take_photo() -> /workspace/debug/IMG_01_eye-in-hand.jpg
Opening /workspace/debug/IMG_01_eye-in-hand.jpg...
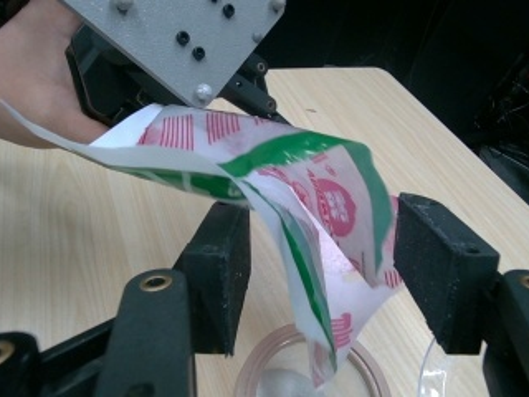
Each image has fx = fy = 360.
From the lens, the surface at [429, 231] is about 79 millimeters away.
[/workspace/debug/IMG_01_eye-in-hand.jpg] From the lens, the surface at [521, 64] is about 1536 millimeters away.
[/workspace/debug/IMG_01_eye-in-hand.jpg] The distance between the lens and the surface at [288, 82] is 547 millimeters.
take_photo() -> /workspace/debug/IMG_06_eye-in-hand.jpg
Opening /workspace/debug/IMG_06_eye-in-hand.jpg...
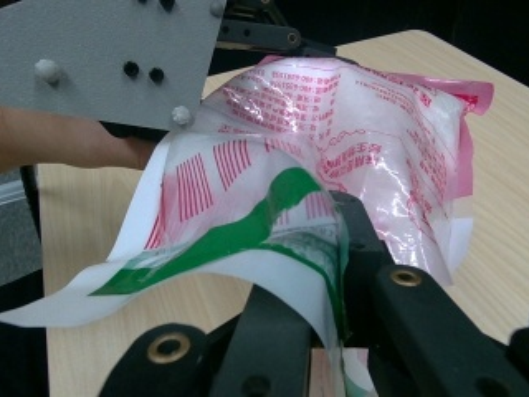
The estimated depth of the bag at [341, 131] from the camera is 143 millimeters.
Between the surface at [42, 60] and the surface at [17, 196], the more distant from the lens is the surface at [17, 196].
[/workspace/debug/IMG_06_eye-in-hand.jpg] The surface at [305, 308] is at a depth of 65 millimeters.
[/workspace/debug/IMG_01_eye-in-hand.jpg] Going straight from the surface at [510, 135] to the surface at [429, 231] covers 2003 millimeters.
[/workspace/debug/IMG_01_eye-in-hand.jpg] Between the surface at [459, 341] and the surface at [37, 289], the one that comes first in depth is the surface at [459, 341].
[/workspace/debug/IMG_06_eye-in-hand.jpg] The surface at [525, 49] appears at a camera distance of 1247 millimeters.
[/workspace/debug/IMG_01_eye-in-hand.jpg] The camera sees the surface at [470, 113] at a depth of 1426 millimeters.
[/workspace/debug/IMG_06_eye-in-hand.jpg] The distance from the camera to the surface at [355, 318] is 77 millimeters.
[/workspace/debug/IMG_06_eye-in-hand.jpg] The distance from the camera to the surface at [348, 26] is 1361 millimeters.
